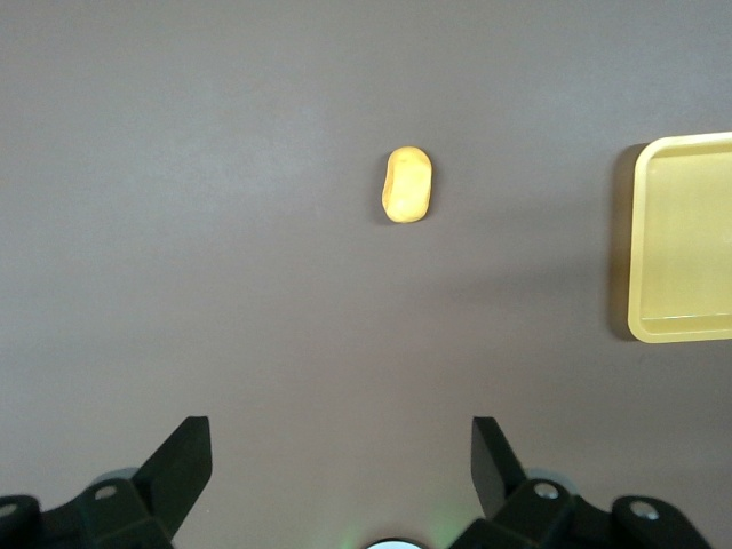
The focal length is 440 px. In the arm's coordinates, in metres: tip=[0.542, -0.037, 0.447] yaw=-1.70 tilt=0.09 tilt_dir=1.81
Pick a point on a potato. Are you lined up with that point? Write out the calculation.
Potato: pixel (406, 184)
Where the gripper would land: (391, 285)
Gap right in the image: about 0.022 m
Gap up in the image: about 0.129 m
Image right, in the arm's axes = (cos(yaw), sin(yaw)) = (cos(-1.70), sin(-1.70)) = (-0.129, -0.992)
Image up, in the arm's axes = (-sin(yaw), cos(yaw)) = (0.992, -0.129)
Move = gap right * image right + gap up * image up = 0.022 * (-0.129, -0.992) + 0.129 * (0.992, -0.129) = (0.125, -0.038) m
Goal = tip + move = (0.542, -0.037) + (0.125, -0.038) = (0.667, -0.075) m
Length of the move = sqrt(0.125^2 + (-0.038)^2) = 0.131 m
Lined up (within 0.02 m)? 0.131 >= 0.02, so no
